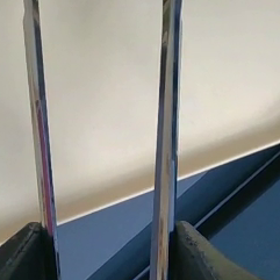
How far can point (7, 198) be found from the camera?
25.0 cm

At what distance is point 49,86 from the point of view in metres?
0.230

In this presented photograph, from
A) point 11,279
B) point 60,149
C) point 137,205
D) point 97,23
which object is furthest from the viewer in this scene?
point 137,205

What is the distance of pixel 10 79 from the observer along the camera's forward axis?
226 millimetres

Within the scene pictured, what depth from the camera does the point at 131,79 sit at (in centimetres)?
23.7

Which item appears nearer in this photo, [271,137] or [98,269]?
[271,137]

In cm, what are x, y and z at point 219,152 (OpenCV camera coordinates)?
(4.3, 0.7, 25.6)

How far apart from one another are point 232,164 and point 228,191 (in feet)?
0.061

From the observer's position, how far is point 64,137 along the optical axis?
0.242 metres

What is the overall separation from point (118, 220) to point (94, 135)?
0.057m

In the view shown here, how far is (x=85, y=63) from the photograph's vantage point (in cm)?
22.9

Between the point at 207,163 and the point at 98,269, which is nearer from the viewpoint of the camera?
the point at 207,163

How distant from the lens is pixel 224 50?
23.9cm

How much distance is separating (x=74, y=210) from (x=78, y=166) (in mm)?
25

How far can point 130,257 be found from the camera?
0.948 ft

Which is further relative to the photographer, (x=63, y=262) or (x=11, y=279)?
(x=63, y=262)

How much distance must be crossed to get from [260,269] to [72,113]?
16.2 cm

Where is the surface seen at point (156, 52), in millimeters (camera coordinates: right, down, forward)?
(8, -43, 234)

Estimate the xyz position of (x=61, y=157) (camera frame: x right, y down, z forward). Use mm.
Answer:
(-43, 10, 246)

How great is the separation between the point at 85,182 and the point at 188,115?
68 millimetres

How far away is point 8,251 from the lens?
4.38 inches

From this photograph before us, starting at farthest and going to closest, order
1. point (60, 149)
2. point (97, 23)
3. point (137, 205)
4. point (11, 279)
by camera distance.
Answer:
point (137, 205), point (60, 149), point (97, 23), point (11, 279)

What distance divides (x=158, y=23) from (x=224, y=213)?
0.407 ft
